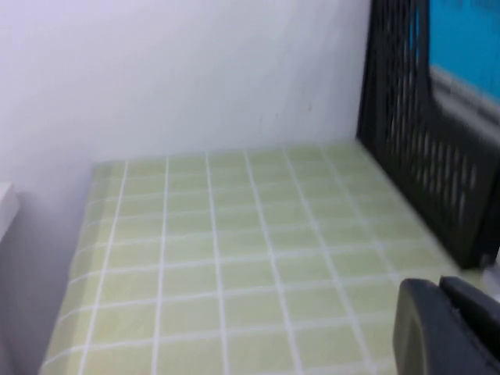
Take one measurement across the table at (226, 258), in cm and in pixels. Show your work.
Real size ≈ 33.9 cm
Endpoints: (74, 258), (449, 258)
Size in pixels = 449 - 74 = 375 px
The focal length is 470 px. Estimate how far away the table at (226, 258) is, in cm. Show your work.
Depth = focal length · real size / size in pixels = 470 · 33.9 / 375 = 42.5 cm
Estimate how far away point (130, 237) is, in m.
0.459
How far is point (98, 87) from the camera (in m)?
0.555
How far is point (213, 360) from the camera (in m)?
0.327
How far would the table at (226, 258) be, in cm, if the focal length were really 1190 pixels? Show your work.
Depth = focal length · real size / size in pixels = 1190 · 33.9 / 375 = 107.6 cm
